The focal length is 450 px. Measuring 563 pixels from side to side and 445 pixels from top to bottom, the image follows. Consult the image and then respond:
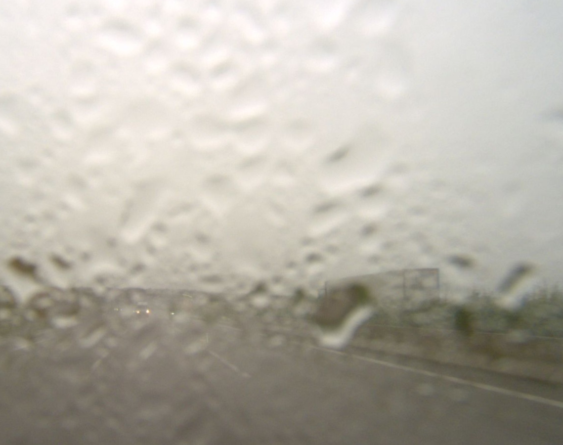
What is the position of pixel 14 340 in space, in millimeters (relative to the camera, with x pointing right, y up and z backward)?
(-14139, -5981, -20732)

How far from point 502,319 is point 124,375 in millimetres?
9591

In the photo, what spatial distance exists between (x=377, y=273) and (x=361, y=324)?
22.3 metres

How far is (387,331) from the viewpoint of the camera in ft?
47.2

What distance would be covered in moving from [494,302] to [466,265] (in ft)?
77.5

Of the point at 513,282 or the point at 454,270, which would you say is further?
the point at 454,270

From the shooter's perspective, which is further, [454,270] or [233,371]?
[454,270]

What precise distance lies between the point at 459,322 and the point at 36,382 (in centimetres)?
1070

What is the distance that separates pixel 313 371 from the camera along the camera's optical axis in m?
11.0

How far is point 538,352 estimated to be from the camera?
9507mm

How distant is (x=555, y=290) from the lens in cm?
1074

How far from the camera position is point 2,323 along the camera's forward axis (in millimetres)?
30877

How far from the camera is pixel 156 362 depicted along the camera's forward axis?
12.3 meters

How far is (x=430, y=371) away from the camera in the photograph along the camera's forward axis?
11.4 metres

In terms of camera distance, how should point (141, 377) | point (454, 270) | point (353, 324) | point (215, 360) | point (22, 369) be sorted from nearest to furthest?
1. point (141, 377)
2. point (22, 369)
3. point (215, 360)
4. point (353, 324)
5. point (454, 270)

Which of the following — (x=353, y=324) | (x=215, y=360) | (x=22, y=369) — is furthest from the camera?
(x=353, y=324)

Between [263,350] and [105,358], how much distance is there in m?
5.52

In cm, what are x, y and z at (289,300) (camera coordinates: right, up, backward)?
(23, -451, -2672)

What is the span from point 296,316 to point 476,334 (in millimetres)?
12900

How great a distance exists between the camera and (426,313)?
14487 millimetres

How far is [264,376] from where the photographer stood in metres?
10.2

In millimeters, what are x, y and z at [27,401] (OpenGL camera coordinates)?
(-4524, -3133, -6868)
